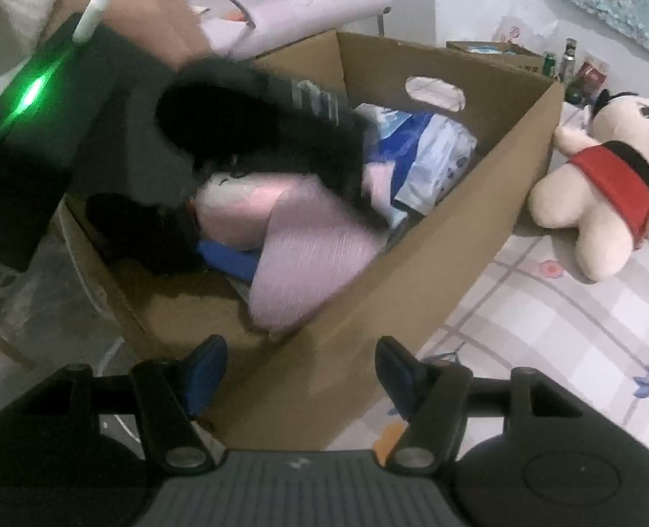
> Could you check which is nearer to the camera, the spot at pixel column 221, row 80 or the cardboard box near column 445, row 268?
The spot at pixel column 221, row 80.
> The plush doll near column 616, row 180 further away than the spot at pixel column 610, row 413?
Yes.
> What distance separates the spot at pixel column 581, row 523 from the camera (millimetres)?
38 millimetres.
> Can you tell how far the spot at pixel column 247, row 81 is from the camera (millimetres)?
135 millimetres.
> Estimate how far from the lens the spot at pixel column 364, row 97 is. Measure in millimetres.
477 millimetres.
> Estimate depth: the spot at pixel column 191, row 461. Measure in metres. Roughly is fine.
0.05 metres.
